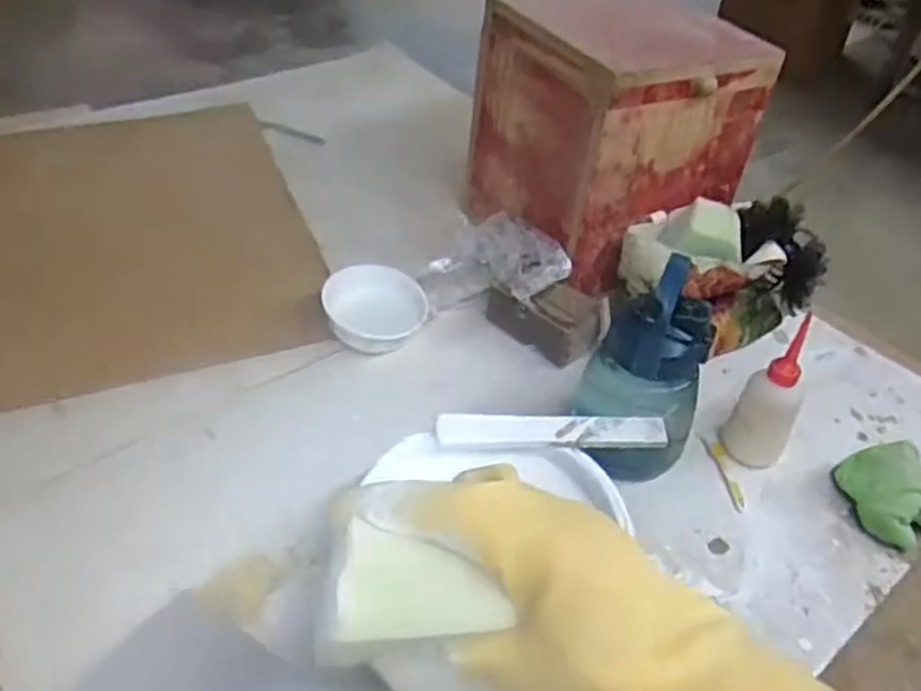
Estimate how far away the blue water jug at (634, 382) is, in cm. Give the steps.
Endpoints: (690, 259), (609, 474)
Real size ~ 21.3 cm
Size in the image = sqrt((690 - 609)**2 + (474 - 259)**2) = 230 px
Focal length ~ 790 px
Depth = focal length * real size / size in the image = 790 * 21.3 / 230 = 73.2 cm
